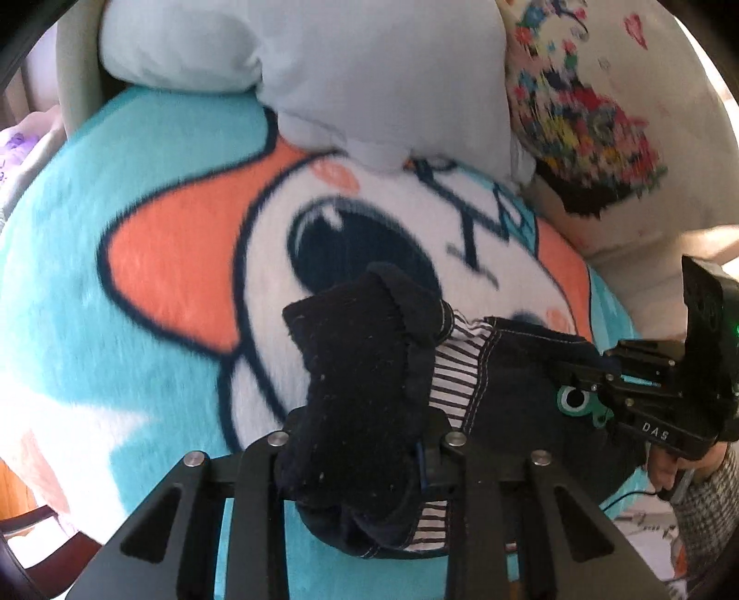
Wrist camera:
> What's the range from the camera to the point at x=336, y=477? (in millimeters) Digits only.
61
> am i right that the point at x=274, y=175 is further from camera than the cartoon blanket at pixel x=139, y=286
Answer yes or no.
yes
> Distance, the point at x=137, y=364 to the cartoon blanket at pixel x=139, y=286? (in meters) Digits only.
0.037
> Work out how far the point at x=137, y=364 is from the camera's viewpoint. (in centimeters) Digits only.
9.7
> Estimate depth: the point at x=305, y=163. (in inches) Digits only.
6.6
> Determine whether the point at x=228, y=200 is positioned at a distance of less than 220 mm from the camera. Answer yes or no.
yes
